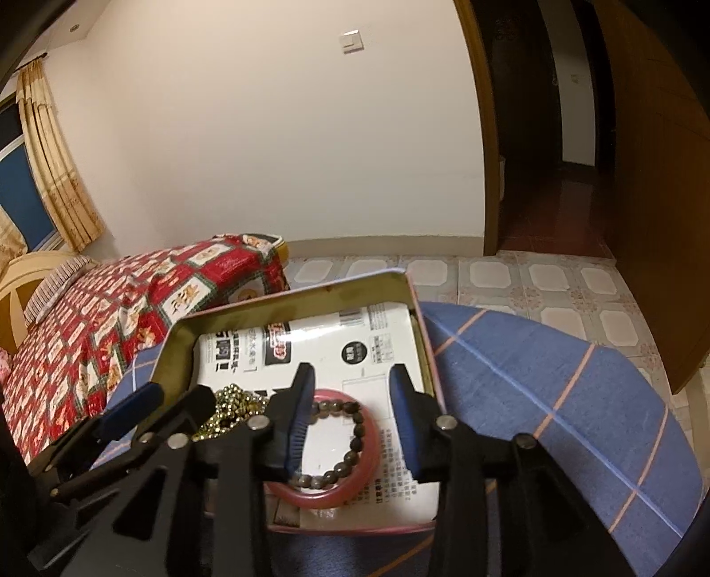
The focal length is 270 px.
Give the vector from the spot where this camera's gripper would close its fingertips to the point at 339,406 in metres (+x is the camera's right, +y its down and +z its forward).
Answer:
(-0.006, 0.024, 0.023)

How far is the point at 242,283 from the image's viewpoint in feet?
1.338

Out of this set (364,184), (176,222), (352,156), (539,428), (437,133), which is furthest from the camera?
(176,222)

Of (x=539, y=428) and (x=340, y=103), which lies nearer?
(x=539, y=428)

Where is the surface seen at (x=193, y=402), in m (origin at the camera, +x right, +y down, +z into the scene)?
(-0.074, 0.048, 0.110)

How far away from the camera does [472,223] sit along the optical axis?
44.01 inches

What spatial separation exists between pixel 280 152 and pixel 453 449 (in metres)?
1.353

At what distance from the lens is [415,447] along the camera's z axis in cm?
6.9

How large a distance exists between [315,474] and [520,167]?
276.7 cm

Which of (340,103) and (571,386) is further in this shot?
(340,103)

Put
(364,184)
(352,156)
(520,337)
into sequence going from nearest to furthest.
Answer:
(520,337) < (352,156) < (364,184)

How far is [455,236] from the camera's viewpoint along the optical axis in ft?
3.899

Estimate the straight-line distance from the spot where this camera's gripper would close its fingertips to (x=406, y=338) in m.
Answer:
0.072

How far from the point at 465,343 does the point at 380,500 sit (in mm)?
116

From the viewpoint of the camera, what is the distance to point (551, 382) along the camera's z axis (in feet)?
0.430

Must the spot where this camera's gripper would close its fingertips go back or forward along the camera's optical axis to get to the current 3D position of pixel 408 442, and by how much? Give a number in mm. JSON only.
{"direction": "back", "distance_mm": 53}

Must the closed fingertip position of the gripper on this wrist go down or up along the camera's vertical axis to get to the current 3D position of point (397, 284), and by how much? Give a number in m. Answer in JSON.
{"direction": "up", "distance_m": 0.049}

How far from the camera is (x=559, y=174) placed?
5.863 feet

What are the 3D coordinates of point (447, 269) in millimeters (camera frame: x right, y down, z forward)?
(472, -159, 1201)

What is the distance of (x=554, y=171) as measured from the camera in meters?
1.836

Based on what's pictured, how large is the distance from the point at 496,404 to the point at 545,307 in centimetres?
101.3

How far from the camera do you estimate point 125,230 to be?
1622mm

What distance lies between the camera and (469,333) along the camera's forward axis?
7.11 inches

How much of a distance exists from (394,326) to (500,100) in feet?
8.491

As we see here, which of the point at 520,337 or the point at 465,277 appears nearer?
the point at 520,337

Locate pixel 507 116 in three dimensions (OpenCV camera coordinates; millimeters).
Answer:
(1418, -1638, 1655)

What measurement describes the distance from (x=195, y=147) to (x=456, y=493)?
1.720m
